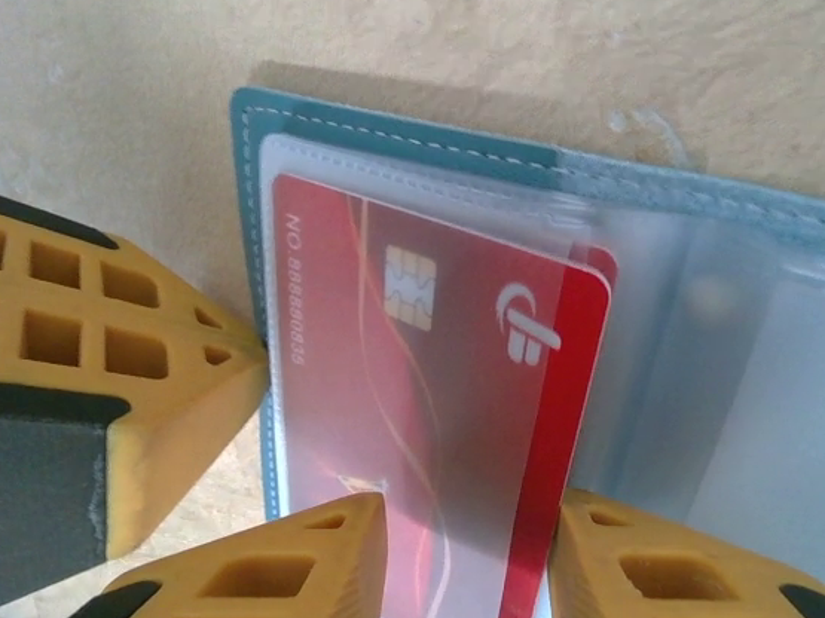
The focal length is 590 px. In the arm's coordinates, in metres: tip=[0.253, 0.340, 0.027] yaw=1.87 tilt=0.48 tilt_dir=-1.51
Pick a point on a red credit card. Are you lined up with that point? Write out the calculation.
Red credit card: at (436, 354)
Going straight down, the gripper lands at: (469, 517)
Error right in the picture ~ -0.005 m
Error up in the picture ~ 0.029 m
Picture right, in the arm's axes = (cos(yaw), sin(yaw)) = (cos(1.87), sin(1.87)) = (-0.295, 0.956)
Picture up, in the arm's axes = (-sin(yaw), cos(yaw)) = (-0.956, -0.295)
Move = error right * picture right + error up * picture up = -0.005 * (-0.295, 0.956) + 0.029 * (-0.956, -0.295) = (-0.026, -0.013) m
New position = tip + move = (0.253, 0.340) + (-0.026, -0.013) = (0.227, 0.327) m
Length of the move = sqrt((-0.026)**2 + (-0.013)**2) = 0.029 m
Lined up (within 0.02 m)? 0.029 >= 0.02, so no
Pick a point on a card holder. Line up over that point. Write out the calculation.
Card holder: at (763, 410)
Going straight down, the gripper lands at: (469, 517)
Error right in the picture ~ 0.038 m
Error up in the picture ~ 0.023 m
Picture right, in the arm's axes = (cos(yaw), sin(yaw)) = (cos(1.87), sin(1.87)) = (-0.295, 0.956)
Picture up, in the arm's axes = (-sin(yaw), cos(yaw)) = (-0.956, -0.295)
Move = error right * picture right + error up * picture up = 0.038 * (-0.295, 0.956) + 0.023 * (-0.956, -0.295) = (-0.033, 0.030) m
New position = tip + move = (0.253, 0.340) + (-0.033, 0.030) = (0.220, 0.370) m
Length of the move = sqrt((-0.033)**2 + 0.030**2) = 0.045 m
Lined up before moving (within 0.02 m)? 0.045 >= 0.02, so no
